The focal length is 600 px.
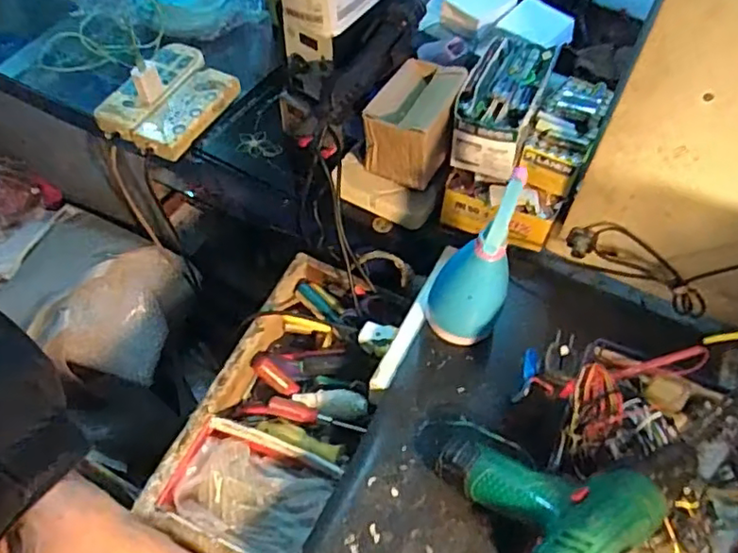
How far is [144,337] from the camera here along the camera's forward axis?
1044mm

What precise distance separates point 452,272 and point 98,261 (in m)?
0.648

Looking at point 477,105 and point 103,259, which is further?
point 103,259

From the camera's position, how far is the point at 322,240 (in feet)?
2.696

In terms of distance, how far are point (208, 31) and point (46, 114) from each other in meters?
0.311

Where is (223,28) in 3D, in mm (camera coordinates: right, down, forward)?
(-249, -425, 1026)

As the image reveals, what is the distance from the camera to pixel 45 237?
1198 mm

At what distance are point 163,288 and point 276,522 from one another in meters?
0.551

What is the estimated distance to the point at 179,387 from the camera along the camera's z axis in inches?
51.14

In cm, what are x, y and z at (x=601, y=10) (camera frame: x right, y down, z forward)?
(78.1, -89.4, 201.4)

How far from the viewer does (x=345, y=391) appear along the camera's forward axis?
750 mm

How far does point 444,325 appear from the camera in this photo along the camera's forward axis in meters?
0.677

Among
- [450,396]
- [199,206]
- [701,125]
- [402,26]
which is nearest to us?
[701,125]

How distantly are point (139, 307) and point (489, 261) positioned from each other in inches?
27.04

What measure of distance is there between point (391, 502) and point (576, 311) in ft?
1.068

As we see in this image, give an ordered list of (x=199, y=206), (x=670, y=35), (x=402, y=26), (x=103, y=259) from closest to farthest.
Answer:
1. (x=670, y=35)
2. (x=402, y=26)
3. (x=103, y=259)
4. (x=199, y=206)

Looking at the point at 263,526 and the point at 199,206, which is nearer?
the point at 263,526

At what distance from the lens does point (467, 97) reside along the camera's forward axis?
28.43 inches

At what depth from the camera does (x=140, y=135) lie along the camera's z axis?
851mm

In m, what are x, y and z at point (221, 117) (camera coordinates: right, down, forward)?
(-0.225, -0.243, 0.914)

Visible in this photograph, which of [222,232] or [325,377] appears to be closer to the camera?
[325,377]

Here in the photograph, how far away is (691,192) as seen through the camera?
0.636 metres

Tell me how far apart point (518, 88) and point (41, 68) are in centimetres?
80.4
